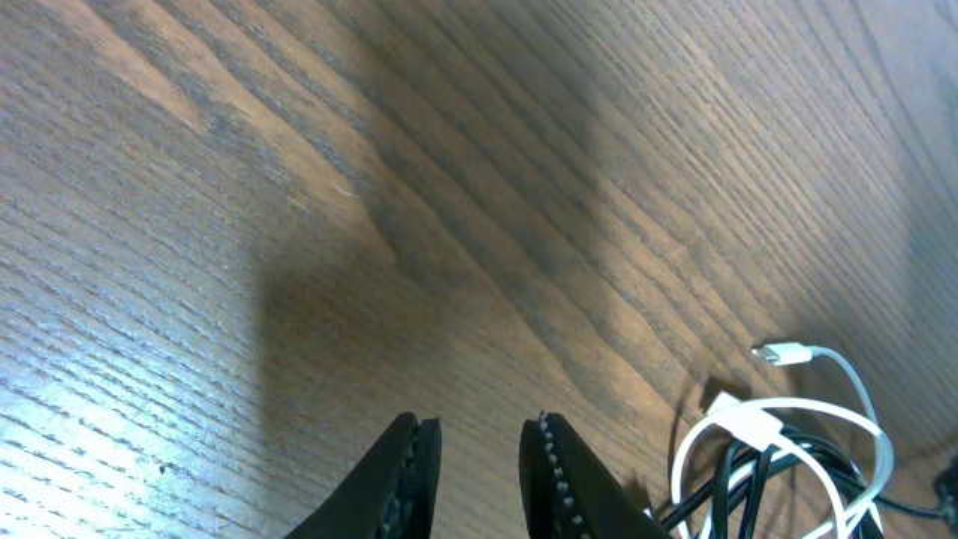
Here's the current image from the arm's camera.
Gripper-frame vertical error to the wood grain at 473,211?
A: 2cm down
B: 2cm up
B
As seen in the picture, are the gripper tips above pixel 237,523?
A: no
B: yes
B
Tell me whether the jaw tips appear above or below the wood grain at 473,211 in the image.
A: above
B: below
B
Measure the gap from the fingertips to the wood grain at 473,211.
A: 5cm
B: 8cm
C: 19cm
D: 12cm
B
